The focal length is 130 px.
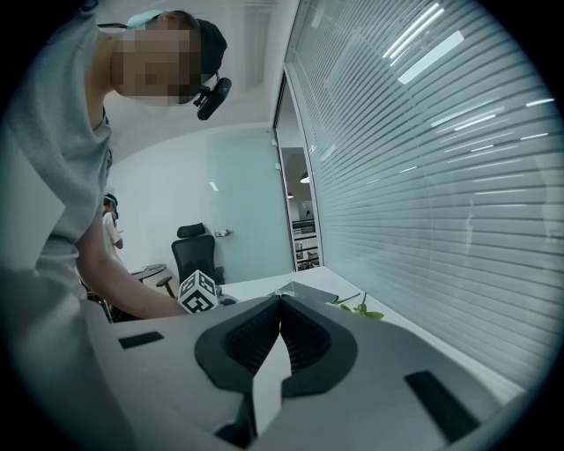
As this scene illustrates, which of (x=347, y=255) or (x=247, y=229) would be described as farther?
(x=247, y=229)

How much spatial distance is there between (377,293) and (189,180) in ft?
6.739

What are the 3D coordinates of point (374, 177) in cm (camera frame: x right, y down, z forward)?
(27.8, -15.2, 34.5)

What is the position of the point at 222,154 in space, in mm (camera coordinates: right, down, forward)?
(-789, -940, 1501)

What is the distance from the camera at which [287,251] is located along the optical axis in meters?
1.673

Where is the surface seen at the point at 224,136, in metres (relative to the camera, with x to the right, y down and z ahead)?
(-0.798, -1.216, 1.497)

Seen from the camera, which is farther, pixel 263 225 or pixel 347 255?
pixel 263 225

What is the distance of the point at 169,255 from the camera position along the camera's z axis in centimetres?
143.3

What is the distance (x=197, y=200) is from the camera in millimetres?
1476

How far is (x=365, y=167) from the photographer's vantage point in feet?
1.222

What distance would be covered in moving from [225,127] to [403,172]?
2.081 metres

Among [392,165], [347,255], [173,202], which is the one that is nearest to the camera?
[392,165]

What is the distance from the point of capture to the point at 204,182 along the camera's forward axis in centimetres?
147.9

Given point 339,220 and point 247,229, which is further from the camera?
point 247,229

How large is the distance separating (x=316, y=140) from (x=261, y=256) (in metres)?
1.378

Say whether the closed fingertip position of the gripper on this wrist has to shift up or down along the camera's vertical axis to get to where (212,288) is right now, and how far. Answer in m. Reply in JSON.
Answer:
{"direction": "down", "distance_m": 0.097}

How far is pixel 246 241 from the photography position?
158.5cm

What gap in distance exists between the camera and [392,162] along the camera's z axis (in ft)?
0.899

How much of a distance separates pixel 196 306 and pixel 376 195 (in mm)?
557

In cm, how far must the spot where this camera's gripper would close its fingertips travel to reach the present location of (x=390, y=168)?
40.5

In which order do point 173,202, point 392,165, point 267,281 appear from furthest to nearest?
point 173,202, point 267,281, point 392,165

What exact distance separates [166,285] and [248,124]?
216.8 centimetres

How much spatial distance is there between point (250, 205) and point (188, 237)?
0.864 m

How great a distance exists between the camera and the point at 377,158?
0.317 meters

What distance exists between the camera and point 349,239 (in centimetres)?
51.2

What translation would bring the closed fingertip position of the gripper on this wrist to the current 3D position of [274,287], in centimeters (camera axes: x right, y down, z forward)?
(-3.5, 22.8, 47.8)

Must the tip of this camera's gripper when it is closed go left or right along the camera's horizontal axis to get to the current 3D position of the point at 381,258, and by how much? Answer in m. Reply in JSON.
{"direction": "right", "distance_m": 0.316}
